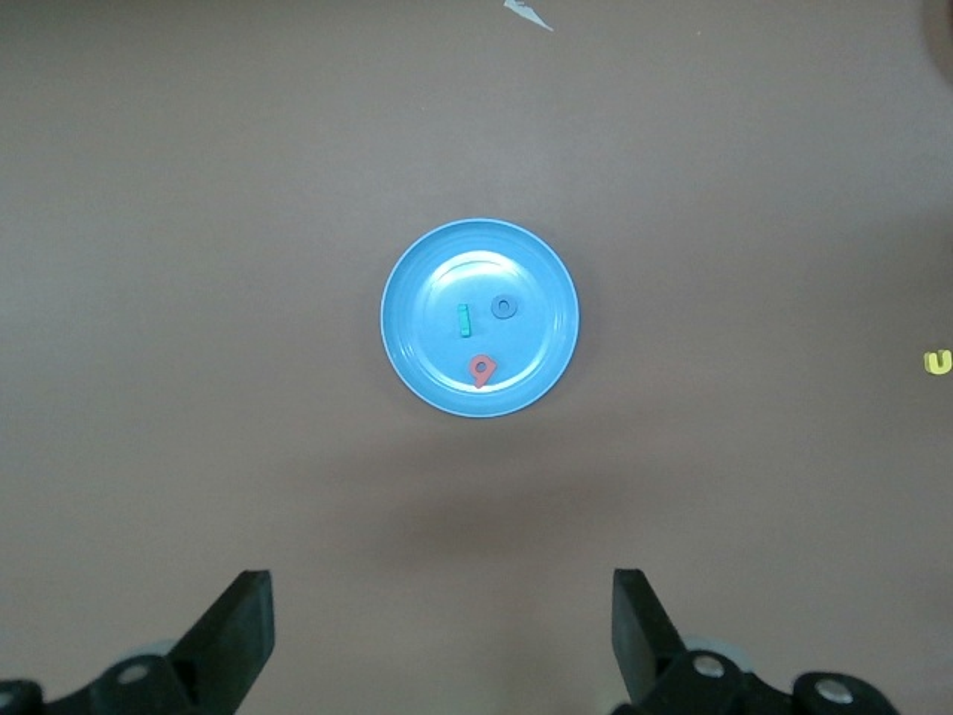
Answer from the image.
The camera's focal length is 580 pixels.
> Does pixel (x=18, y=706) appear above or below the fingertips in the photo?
In the photo, pixel (x=18, y=706) is below the fingertips.
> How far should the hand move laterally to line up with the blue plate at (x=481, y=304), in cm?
1.0 cm to the right, approximately.
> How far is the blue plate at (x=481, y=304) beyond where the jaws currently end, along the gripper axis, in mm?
434 mm from the fingertips.
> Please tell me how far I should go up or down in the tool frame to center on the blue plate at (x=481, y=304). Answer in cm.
Go 8.5 cm up.
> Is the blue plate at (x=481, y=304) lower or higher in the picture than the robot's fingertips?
In the picture, the blue plate at (x=481, y=304) appears higher than the robot's fingertips.
